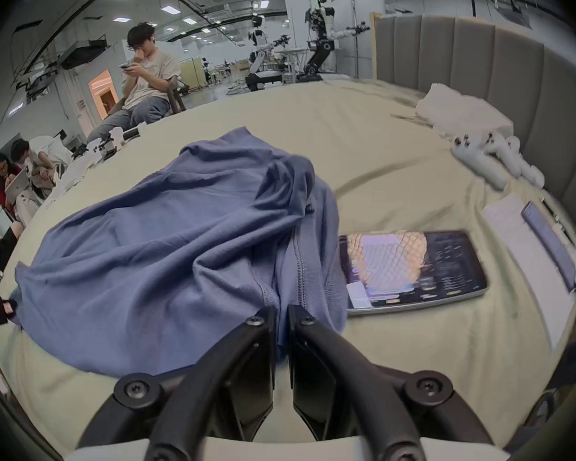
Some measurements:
- farther item, the point at <443, 187> vs the point at <114, 255>: point at <443, 187>
- the point at <443, 187> / the point at <114, 255> distance (centimetres): 40.9
- the point at <148, 343> z-depth (centimetres): 11.7
- depth at the point at <320, 187> (centimetres): 17.5
- the point at <443, 141> depth (centimetres): 28.7
- camera-nearest of the point at <140, 85> and the point at <129, 151>: point at <129, 151>
- real distance the point at <320, 187> to the point at <148, 343> (centimetres): 20.1
